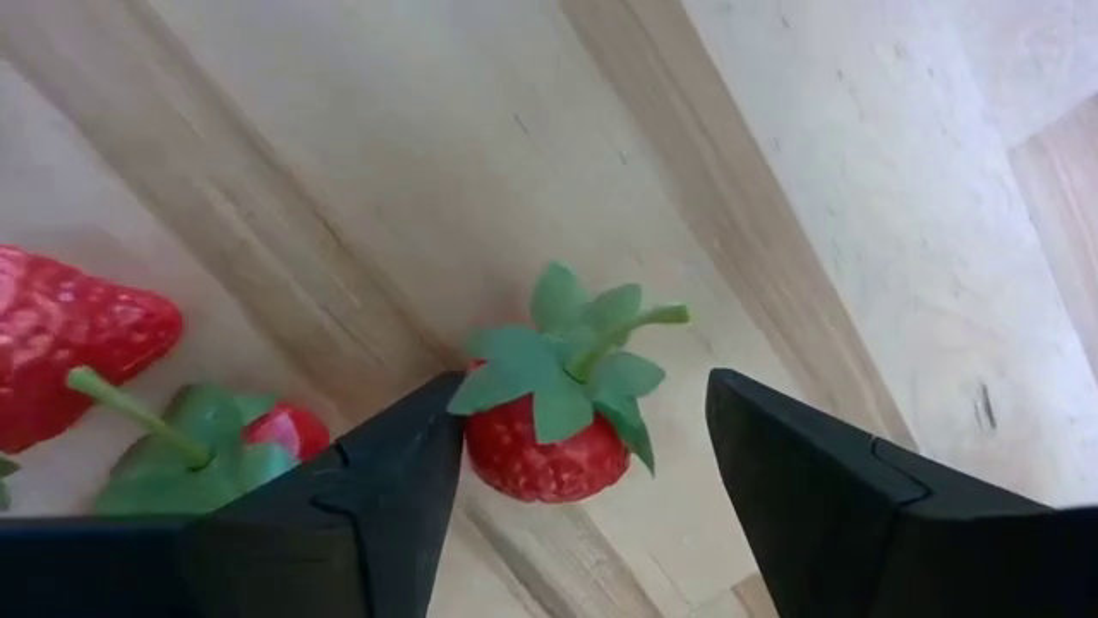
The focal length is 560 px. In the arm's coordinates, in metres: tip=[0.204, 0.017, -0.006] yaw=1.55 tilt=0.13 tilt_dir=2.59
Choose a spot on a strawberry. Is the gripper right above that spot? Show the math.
Strawberry: pixel (549, 431)
Going straight down, the gripper lands at: (600, 403)
Offset right in the image ≈ -0.011 m
Offset up in the image ≈ -0.001 m
Image right, in the arm's axes = (cos(yaw), sin(yaw)) = (cos(1.55), sin(1.55)) = (0.021, 1.000)
Image up, in the arm's axes = (-sin(yaw), cos(yaw)) = (-1.000, 0.021)
Move = offset right · image right + offset up · image up = -0.011 · (0.021, 1.000) + (-0.001) · (-1.000, 0.021) = (0.001, -0.011) m
New position = tip + move = (0.204, 0.017) + (0.001, -0.011) = (0.205, 0.006) m
Distance to move = √(0.001² + (-0.011)²) = 0.011 m
Lined up (within 0.02 m)? 0.011 < 0.02, so yes
